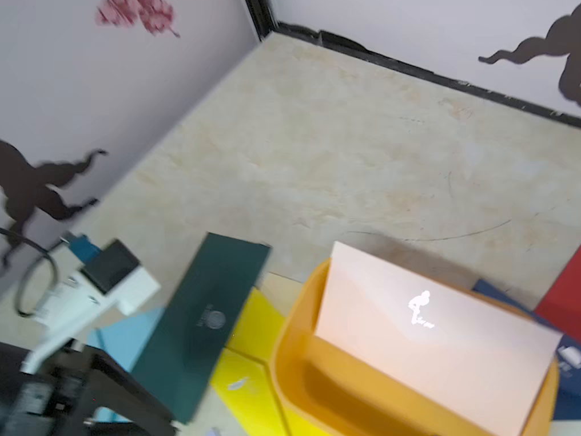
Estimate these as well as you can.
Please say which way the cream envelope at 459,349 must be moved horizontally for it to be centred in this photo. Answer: Left
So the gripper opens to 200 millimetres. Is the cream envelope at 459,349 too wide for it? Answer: No
